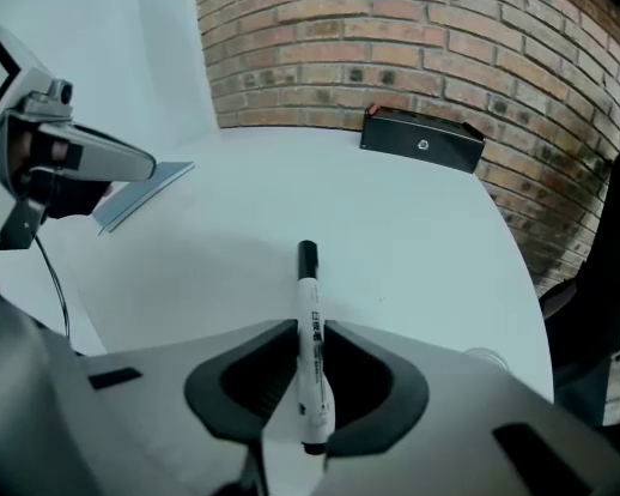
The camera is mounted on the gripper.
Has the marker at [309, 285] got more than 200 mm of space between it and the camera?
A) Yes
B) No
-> B) No
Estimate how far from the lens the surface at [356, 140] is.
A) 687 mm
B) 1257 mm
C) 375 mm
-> C) 375 mm
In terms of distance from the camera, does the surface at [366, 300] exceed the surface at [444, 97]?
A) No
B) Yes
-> A) No
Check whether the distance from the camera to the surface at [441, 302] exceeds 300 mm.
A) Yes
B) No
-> B) No
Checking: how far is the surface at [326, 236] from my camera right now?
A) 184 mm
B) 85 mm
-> A) 184 mm
